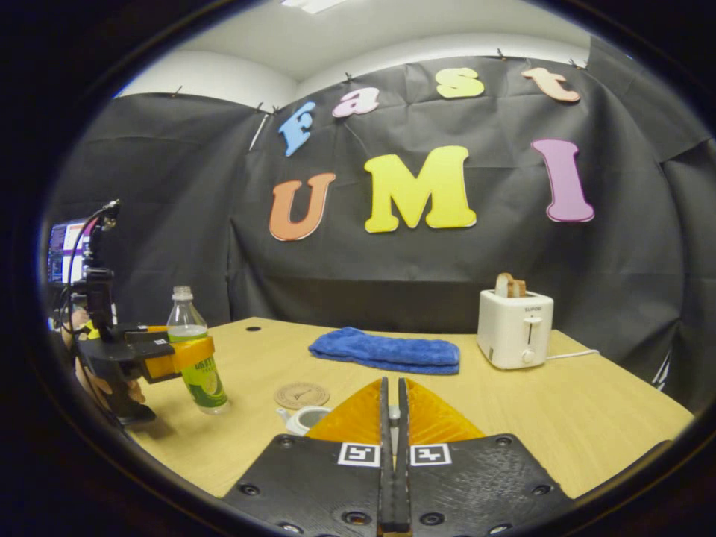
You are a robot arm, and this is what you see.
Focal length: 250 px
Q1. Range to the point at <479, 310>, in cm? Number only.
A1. 60.8

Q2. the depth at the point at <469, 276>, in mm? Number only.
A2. 614

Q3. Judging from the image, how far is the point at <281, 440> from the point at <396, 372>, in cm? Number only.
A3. 42.3

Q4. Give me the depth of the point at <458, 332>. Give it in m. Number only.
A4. 0.639

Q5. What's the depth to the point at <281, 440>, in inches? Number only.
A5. 2.6

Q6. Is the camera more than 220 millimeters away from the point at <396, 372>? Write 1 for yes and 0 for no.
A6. 1

